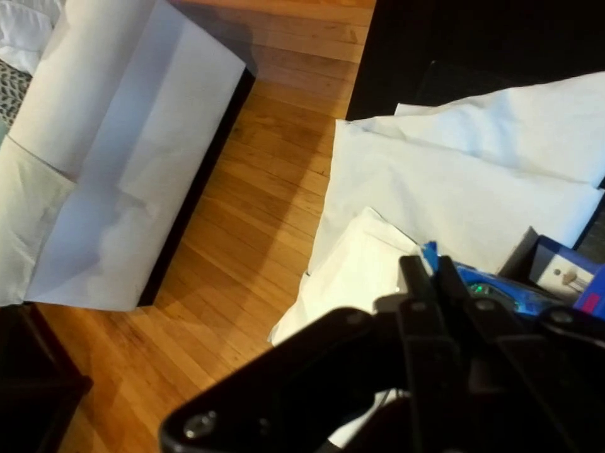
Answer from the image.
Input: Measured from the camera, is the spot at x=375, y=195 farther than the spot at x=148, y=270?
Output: no
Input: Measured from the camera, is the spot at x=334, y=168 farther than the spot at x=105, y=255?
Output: no
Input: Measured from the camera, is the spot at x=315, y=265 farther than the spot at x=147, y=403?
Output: no
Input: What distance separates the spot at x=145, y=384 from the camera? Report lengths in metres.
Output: approximately 1.81 metres
